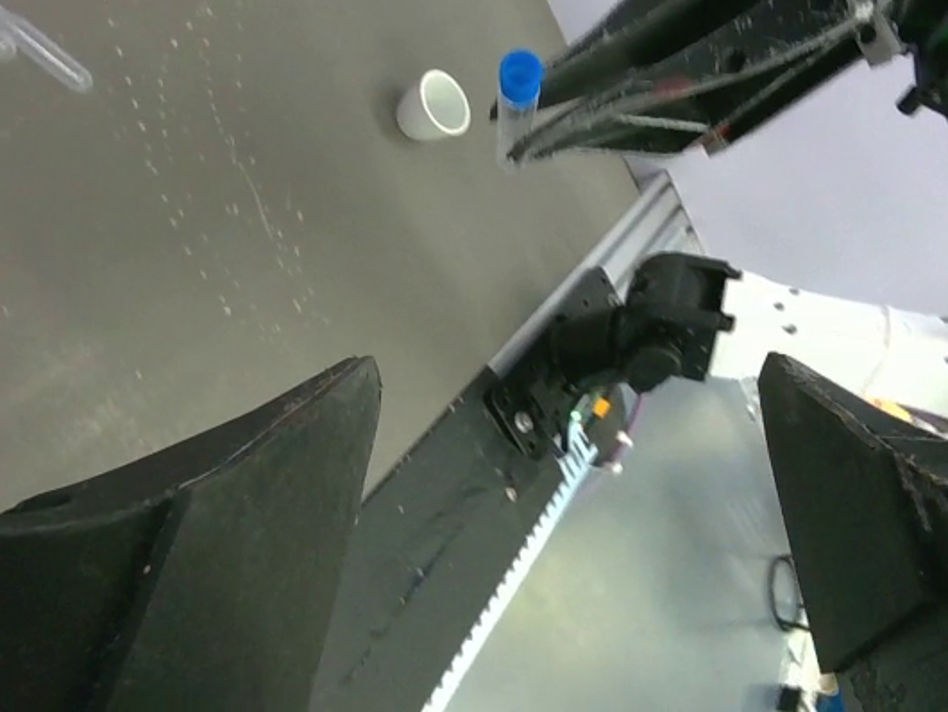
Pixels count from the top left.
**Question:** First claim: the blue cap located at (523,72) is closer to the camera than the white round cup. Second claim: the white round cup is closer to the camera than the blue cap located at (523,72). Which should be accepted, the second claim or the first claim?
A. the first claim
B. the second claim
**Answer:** A

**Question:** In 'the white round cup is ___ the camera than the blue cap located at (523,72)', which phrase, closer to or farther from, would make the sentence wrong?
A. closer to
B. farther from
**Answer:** A

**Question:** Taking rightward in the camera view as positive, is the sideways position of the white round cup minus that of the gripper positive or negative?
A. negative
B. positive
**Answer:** A

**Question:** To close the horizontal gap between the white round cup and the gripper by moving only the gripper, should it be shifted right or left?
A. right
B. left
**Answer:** B

